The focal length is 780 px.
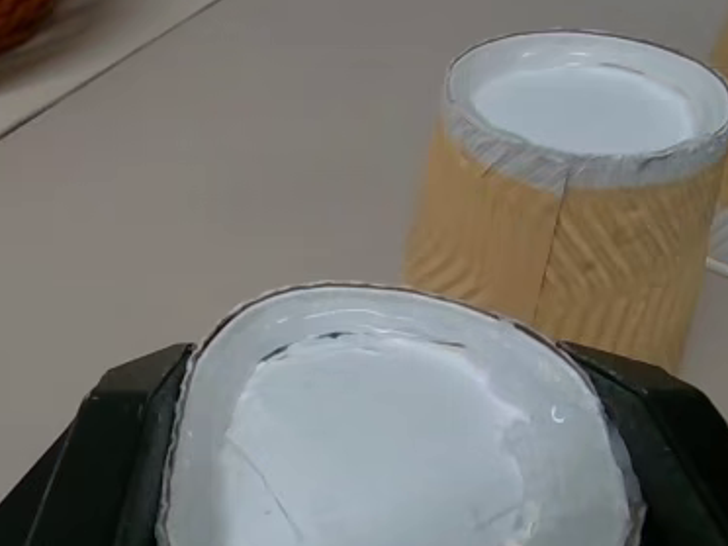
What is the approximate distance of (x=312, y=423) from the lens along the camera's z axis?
0.259 feet

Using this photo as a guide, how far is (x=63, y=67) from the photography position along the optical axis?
329 mm

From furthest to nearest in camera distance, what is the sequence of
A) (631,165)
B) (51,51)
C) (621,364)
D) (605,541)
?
(51,51) → (631,165) → (621,364) → (605,541)

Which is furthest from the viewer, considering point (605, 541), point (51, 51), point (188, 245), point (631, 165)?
point (51, 51)

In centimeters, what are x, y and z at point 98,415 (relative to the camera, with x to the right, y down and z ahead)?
(-2.6, 1.4, 7.3)

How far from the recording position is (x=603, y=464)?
0.074 metres

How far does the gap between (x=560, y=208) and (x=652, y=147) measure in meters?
0.018

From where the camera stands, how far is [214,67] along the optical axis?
33.0cm

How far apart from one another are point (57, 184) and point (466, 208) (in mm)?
168

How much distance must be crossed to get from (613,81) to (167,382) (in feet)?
0.371

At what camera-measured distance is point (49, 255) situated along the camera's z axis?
23.1 centimetres

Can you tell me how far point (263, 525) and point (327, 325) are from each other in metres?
0.028

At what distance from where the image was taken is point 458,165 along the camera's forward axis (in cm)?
15.1

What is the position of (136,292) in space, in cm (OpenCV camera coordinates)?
(-6.6, 0.6, 21.8)

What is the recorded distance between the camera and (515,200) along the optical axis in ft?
0.472

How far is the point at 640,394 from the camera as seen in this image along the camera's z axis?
0.261ft

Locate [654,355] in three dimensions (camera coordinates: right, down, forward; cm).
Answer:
(5.9, 1.7, 16.1)

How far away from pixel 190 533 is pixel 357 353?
0.096ft

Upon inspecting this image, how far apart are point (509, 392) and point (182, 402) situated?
0.035 metres

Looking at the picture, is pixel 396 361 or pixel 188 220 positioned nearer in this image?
pixel 396 361

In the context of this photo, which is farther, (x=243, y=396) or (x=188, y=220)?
(x=188, y=220)

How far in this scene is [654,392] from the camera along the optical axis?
79mm
